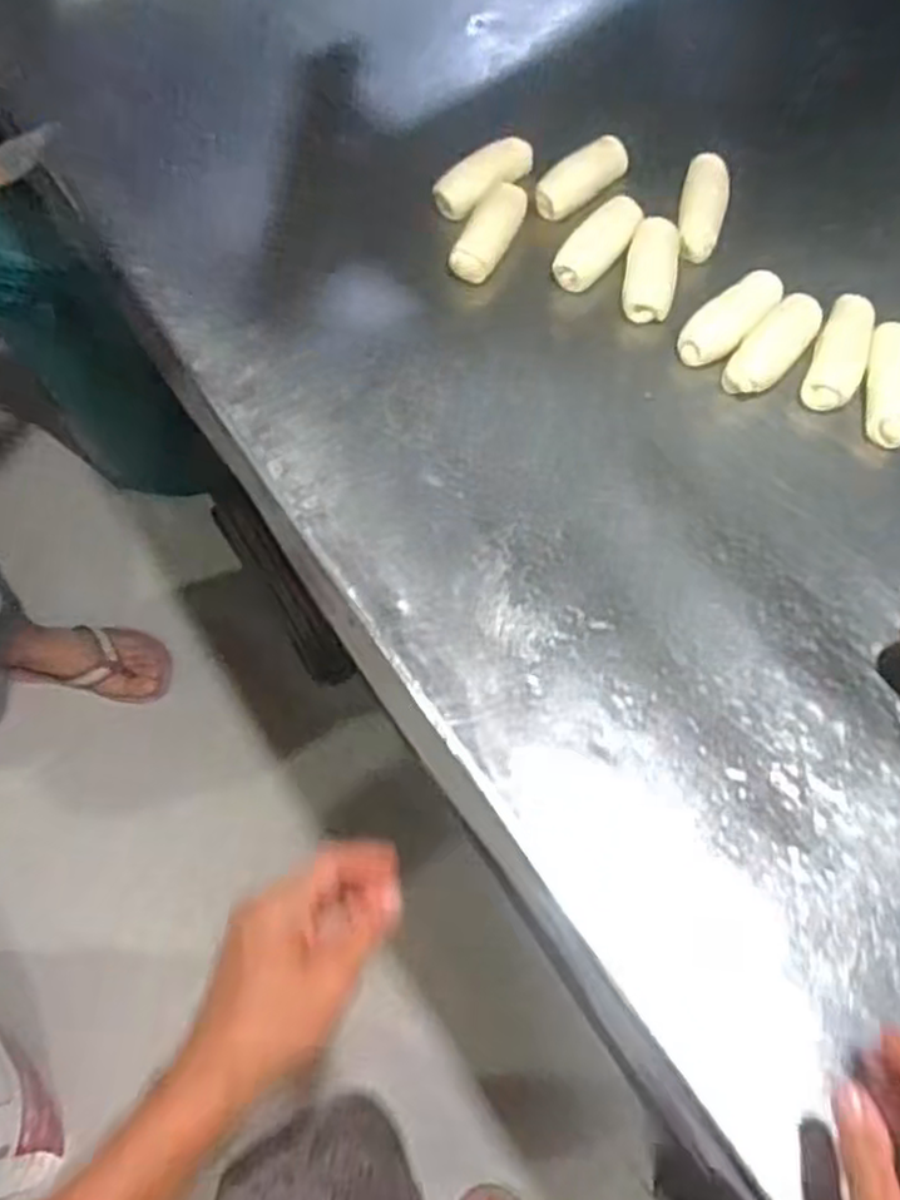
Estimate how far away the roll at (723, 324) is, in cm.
70.4
